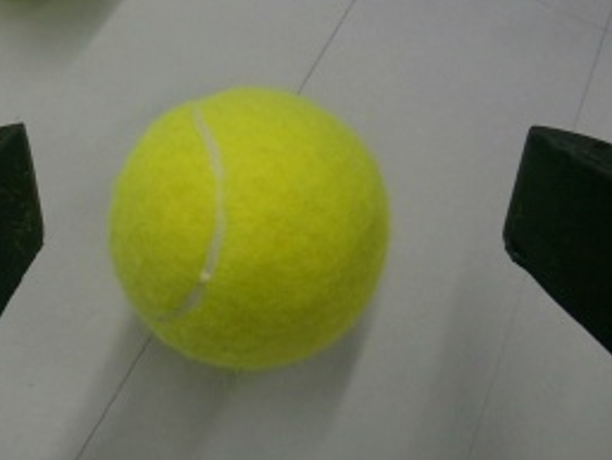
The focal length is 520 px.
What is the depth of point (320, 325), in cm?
10.6
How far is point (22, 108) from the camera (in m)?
0.17
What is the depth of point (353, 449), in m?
0.14
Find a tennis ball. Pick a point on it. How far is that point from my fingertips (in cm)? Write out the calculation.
Where the fingertips would meet: at (262, 170), depth: about 10.8 cm
Tennis ball: at (248, 203), depth: about 9.8 cm
Forward = object depth - fingertip depth = 9.8 - 10.8 = -1.0 cm
Right of the fingertips: about -0.3 cm
Down from the fingertips: about 0.7 cm
Straight-line distance = sqrt(forward^2 + right^2 + down^2) = sqrt((-1.0)^2 + (-0.3)^2 + 0.7^2) = 1.3 cm
